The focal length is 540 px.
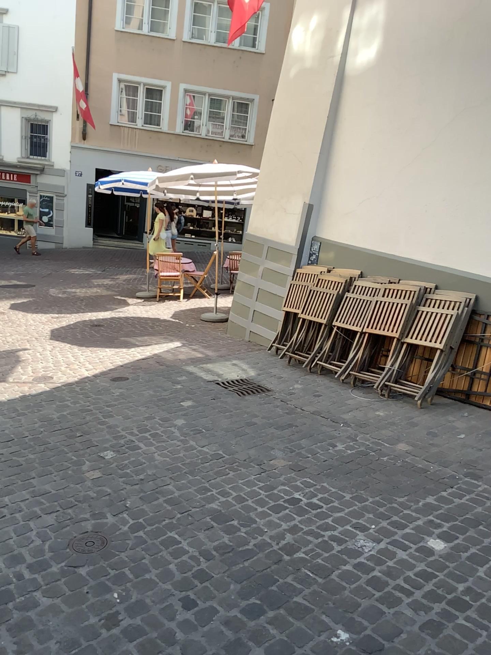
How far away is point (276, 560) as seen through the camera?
244 centimetres

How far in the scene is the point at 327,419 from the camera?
426 cm

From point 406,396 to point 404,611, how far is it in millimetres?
2875

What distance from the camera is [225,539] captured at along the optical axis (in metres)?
2.60

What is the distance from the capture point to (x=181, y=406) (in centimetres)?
444

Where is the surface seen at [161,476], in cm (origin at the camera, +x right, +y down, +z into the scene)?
(-51, 89, 324)

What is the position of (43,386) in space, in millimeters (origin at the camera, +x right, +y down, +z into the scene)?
(-1809, 541, 4852)

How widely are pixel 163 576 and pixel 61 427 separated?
1.91m

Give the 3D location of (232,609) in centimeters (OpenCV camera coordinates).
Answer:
(-5, 111, 214)

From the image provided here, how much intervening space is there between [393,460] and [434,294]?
1.96 m

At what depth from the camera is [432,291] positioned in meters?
4.97

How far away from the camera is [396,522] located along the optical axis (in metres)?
2.76

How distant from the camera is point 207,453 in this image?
358 centimetres

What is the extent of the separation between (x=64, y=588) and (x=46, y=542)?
37 centimetres

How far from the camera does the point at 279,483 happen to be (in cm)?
318

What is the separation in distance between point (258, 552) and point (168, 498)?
0.68m

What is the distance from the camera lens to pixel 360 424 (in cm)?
416

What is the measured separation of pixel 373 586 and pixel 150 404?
8.57ft
